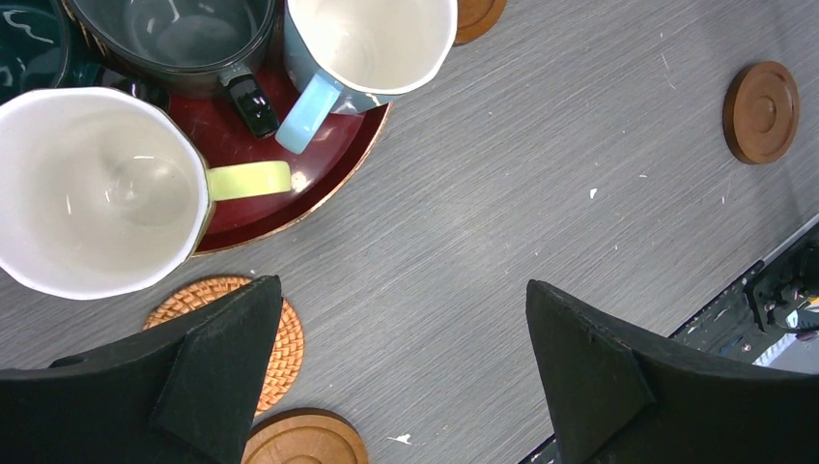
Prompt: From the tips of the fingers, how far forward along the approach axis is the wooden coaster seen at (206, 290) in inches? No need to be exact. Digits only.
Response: 3

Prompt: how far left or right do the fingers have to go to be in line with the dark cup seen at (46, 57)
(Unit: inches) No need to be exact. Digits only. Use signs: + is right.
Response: -8

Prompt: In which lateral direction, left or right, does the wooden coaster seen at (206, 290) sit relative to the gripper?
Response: left

